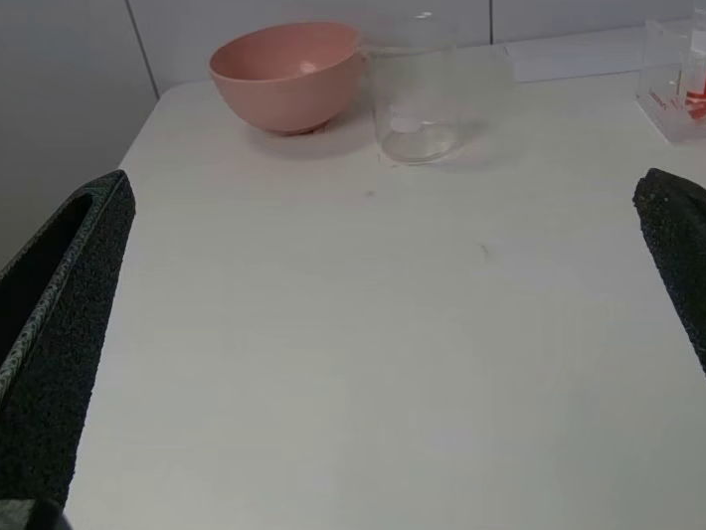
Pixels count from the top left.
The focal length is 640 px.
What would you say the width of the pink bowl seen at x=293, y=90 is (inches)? 5.1 in
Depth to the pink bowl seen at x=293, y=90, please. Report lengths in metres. 0.557 m
